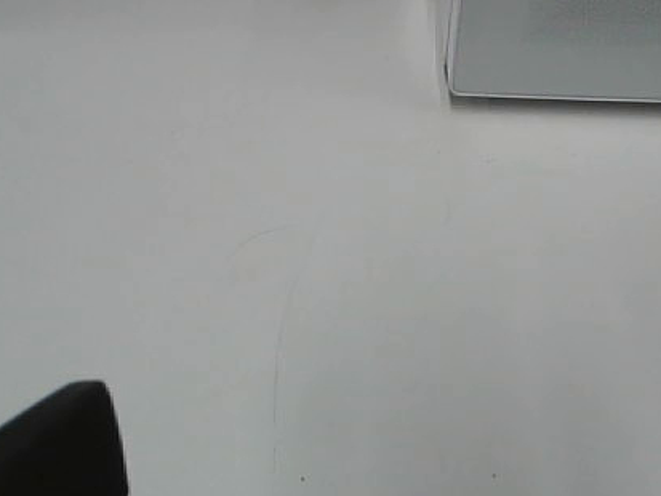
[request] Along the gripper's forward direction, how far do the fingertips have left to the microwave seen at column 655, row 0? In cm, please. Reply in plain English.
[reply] 40.4 centimeters or so.
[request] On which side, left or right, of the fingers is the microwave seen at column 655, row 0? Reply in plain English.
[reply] It's right for the microwave seen at column 655, row 0.
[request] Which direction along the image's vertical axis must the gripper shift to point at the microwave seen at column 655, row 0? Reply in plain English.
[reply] Nudge it up.
